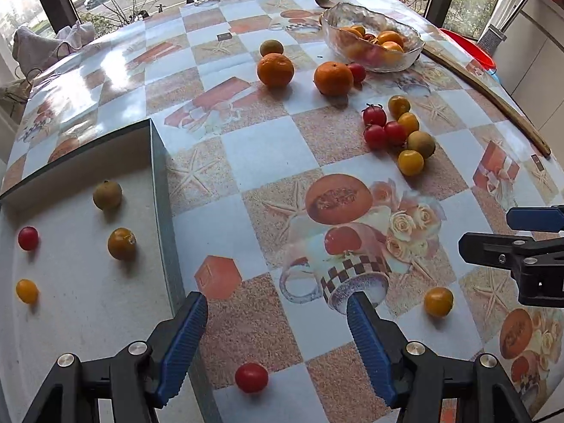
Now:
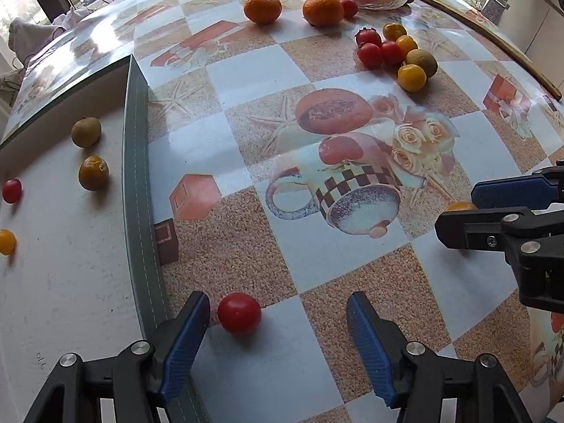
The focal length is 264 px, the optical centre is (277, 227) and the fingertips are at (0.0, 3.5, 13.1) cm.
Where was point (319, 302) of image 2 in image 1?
[320, 367]
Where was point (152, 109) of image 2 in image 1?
[171, 179]
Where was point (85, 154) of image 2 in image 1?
[107, 216]
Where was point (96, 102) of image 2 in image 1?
[114, 160]
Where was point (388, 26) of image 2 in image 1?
[393, 100]
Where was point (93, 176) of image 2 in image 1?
[123, 248]
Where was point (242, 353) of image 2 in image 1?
[258, 406]
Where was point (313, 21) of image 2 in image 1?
[323, 89]
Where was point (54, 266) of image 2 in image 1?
[85, 324]
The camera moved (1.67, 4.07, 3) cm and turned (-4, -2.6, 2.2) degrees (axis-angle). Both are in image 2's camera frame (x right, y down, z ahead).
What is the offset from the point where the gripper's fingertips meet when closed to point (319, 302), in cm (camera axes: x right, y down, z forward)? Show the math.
Match in image 1: (320, 367)
Lens distortion: too large to triangulate
Depth ≈ 12.3 cm
Right of the camera ≈ 2.1 cm
Down from the camera ≈ 3.6 cm
From the fingertips = (right, down, depth) − fingertips = (2.1, 3.6, 12.3) − (0.0, 3.5, 13.1) = (2.1, 0.1, -0.8) cm
Between the fingers? maybe
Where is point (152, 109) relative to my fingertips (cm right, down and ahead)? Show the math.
Match in image 1: (171, 179)
Lens distortion: too large to triangulate
Depth ≈ 17.3 cm
Right of the camera ≈ -9.6 cm
Down from the camera ≈ -9.1 cm
From the fingertips = (right, down, depth) − fingertips = (-9.6, -9.1, 17.3) − (0.0, 3.5, 13.1) = (-9.6, -12.6, 4.2) cm
Between the fingers? no
